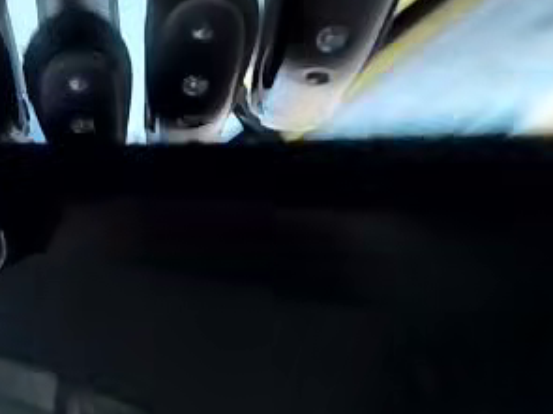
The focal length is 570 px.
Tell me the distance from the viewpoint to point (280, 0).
90mm.
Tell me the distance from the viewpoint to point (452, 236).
103mm.
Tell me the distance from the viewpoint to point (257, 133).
114mm.
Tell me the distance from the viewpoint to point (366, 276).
106mm.
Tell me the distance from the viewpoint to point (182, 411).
112mm.
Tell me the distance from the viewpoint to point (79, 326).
117mm.
